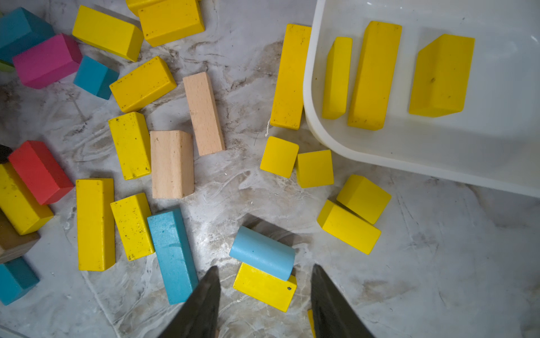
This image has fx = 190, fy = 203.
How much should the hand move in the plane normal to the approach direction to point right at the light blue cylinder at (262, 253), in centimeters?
0.4 centimeters to the left, 5.7 centimeters down.
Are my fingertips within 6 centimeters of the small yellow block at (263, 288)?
No.
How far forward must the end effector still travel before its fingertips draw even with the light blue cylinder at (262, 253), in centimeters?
6.2 centimeters.
